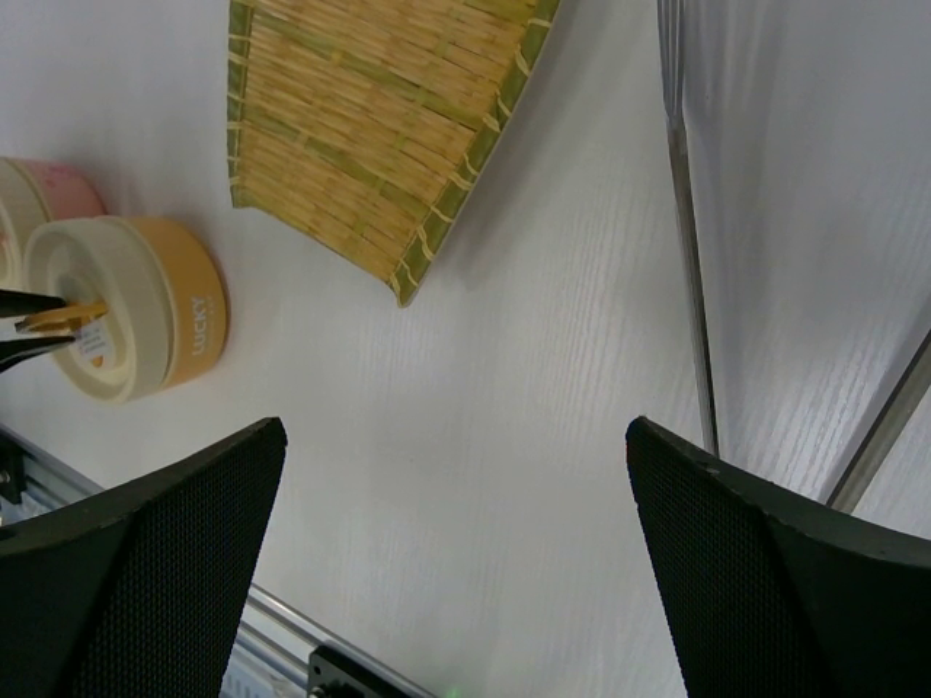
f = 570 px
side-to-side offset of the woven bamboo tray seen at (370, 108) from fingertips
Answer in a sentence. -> I'd say 0.041 m left.
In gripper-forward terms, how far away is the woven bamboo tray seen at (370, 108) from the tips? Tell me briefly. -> Around 0.183 m forward.
